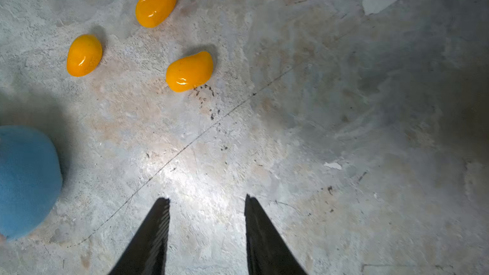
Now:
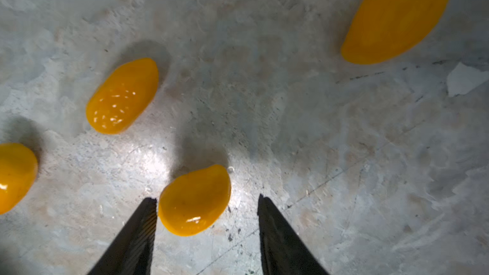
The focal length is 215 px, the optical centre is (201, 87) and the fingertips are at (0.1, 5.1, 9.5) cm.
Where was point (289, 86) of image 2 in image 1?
[255, 7]
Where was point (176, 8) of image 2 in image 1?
out of view
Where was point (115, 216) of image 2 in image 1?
[139, 95]
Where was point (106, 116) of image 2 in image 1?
[146, 11]
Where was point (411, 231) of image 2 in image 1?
[348, 121]
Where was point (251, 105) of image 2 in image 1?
[231, 20]
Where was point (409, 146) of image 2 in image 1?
[340, 51]
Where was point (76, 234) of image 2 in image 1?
[114, 106]
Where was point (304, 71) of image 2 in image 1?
out of view
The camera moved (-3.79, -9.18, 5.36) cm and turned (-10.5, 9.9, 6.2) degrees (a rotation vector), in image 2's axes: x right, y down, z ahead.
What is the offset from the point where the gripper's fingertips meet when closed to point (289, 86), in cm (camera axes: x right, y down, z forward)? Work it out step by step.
In image 1: (255, 7)
Lens distortion: small, but non-square pixels can throw off triangulation
Depth by eye ~ 10.7 cm
Right of the camera = (x - centre x) * depth / focal length = (289 - 201) * 10.7 / 215 = 4.4 cm
Down from the camera = (y - centre y) * depth / focal length = (86 - 87) * 10.7 / 215 = 0.0 cm
From the fingertips = (right, down, depth) - fingertips = (4.4, 0.0, 10.7) - (0.1, 5.1, 9.5) = (4.3, -5.1, 1.2) cm
Would closing now pinch that exact spot? no
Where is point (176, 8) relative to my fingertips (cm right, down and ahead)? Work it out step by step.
In image 1: out of view, so can't triangulate
Depth by eye ~ 10.3 cm
Right of the camera ~ -1.2 cm
Down from the camera ~ -3.5 cm
From the fingertips = (right, down, depth) - fingertips = (-1.2, -3.5, 10.3) - (0.1, 5.1, 9.5) = (-1.3, -8.6, 0.8) cm
Would closing now pinch that exact spot? no
